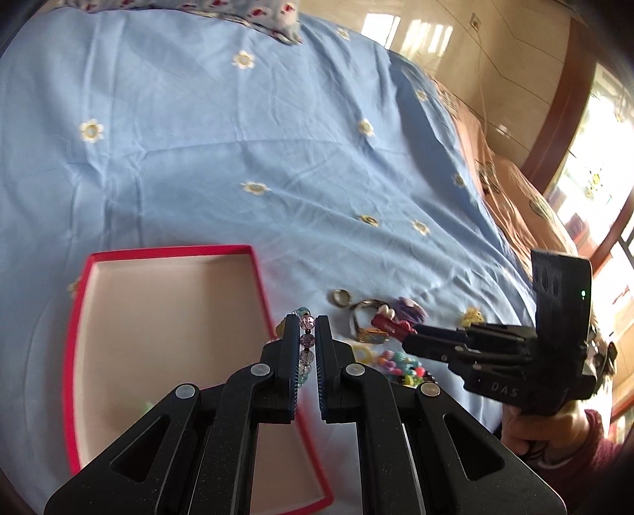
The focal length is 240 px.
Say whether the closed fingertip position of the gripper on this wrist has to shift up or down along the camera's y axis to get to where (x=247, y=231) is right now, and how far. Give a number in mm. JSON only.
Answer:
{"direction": "up", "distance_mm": 74}

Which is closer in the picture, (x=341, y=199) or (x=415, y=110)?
(x=341, y=199)

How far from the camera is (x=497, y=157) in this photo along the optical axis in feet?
3.18

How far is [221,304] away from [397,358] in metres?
0.20

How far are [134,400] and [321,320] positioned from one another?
193 mm

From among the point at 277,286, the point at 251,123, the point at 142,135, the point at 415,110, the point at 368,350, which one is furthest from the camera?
the point at 415,110

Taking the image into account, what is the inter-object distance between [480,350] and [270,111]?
52.1 cm

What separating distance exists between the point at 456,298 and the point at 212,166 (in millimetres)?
477

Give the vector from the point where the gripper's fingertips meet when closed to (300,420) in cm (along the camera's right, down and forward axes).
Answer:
(-0.4, 9.9, 4.1)

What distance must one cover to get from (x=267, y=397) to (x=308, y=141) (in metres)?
0.50

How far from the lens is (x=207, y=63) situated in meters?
0.33

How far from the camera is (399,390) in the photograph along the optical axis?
0.07 meters

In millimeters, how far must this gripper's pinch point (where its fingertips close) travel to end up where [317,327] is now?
21

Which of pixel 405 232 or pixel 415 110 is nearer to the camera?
pixel 405 232

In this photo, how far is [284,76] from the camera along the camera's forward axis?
16.37 inches

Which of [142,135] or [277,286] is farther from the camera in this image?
[142,135]

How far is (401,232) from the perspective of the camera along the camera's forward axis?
43.3 cm

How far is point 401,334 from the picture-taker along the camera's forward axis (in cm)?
19.2

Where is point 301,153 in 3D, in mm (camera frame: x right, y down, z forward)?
(-9, -217, 466)

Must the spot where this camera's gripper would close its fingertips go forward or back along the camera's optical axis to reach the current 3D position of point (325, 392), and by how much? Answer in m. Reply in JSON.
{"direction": "back", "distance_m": 0.057}

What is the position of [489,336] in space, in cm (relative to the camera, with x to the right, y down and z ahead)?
(16.5, 6.8, 16.5)

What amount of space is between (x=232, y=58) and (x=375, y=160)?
1.337ft

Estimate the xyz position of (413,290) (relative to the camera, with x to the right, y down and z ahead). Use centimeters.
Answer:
(15.9, 4.5, 33.4)

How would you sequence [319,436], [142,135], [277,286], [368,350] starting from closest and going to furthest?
[319,436]
[368,350]
[277,286]
[142,135]

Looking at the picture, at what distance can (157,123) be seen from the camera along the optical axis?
32.6 centimetres

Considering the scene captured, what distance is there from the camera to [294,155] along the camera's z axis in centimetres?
46.0

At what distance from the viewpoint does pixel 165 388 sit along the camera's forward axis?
0.17 meters
